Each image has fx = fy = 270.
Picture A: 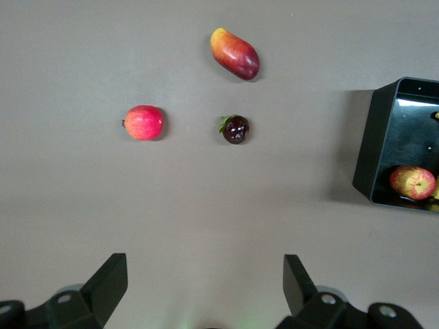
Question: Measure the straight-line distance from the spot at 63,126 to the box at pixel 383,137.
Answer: about 0.69 meters

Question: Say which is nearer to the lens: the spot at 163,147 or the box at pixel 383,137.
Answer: the box at pixel 383,137

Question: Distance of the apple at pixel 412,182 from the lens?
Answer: about 0.54 meters

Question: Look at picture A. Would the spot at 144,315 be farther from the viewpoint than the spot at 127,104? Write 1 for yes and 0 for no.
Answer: 1

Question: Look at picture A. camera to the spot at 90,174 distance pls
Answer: about 0.64 meters

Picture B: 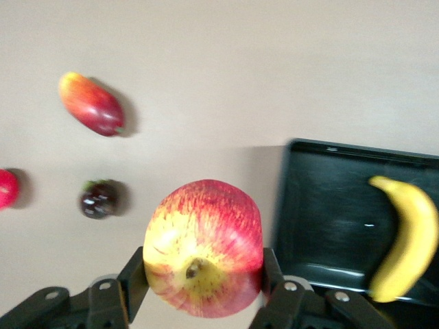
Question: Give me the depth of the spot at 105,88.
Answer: about 0.44 meters

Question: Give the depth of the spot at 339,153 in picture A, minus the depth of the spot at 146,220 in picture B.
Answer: 0.14 meters

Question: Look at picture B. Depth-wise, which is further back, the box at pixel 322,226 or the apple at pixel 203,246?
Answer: the box

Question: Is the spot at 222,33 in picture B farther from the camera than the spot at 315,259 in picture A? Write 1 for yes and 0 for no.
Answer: 0

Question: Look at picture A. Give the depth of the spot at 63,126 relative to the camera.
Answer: about 0.62 meters

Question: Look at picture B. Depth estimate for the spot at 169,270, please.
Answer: about 0.13 meters

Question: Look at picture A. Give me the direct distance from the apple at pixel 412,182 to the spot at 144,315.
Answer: about 0.71 meters

